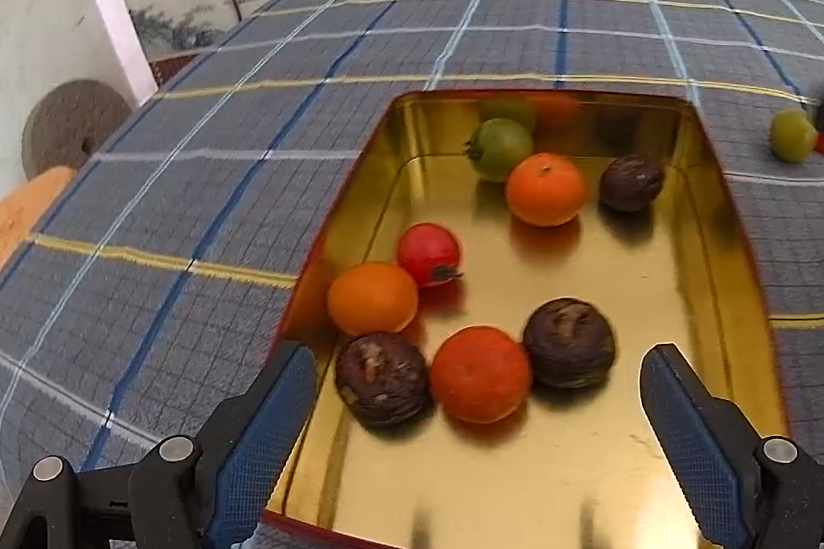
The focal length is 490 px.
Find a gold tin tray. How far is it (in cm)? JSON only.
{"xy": [569, 483], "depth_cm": 16.3}
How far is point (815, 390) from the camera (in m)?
0.171
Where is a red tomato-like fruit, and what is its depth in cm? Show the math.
Position in the image: (426, 248)
Endpoints: (396, 255), (460, 255)
Apparent span = 460 - 396 = 64 px
Actual span: about 2.9 cm
Depth = focal length * actual span / apparent span = 490 * 2.9 / 64 = 22.2 cm
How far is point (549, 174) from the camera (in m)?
0.243
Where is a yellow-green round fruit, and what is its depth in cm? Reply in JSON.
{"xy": [792, 136], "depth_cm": 26.8}
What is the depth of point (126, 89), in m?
1.451
